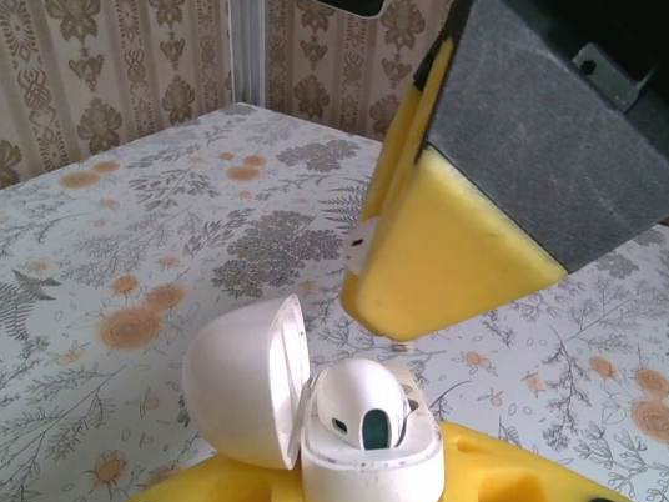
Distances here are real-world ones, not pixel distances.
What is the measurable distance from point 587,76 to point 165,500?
9.4 cm

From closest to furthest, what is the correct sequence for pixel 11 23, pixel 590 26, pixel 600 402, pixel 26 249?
pixel 590 26, pixel 600 402, pixel 26 249, pixel 11 23

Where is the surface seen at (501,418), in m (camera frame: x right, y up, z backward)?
(0.116, -0.117, -0.328)

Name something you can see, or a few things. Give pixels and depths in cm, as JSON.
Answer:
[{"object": "white case", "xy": [371, 476], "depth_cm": 5.8}, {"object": "lid", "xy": [240, 388], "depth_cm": 6.1}]

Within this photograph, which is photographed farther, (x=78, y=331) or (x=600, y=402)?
(x=78, y=331)

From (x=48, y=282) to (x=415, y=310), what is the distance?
408 mm

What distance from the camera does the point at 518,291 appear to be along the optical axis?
8.8cm

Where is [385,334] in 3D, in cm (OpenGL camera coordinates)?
(1.1, -1.8, -10.4)

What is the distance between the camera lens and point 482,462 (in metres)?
0.069

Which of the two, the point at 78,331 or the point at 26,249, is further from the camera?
the point at 26,249

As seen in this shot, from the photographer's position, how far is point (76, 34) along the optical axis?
0.578 m

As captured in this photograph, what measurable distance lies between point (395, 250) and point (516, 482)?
0.045 meters

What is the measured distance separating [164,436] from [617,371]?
341 millimetres

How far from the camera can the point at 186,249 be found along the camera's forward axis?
470mm

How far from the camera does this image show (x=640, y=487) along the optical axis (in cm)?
28.9

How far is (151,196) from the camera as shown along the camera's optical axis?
0.547 metres

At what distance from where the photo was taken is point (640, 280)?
19.00 inches

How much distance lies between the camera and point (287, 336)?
7.4 centimetres
